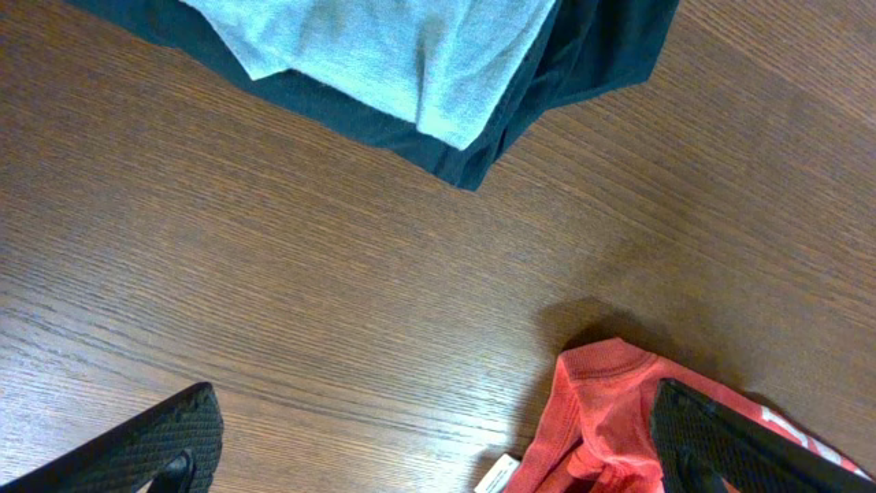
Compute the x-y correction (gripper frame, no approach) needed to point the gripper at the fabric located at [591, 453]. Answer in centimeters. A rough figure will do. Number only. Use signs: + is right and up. [8, -14]
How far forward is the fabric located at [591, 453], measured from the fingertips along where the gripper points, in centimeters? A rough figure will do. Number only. 10
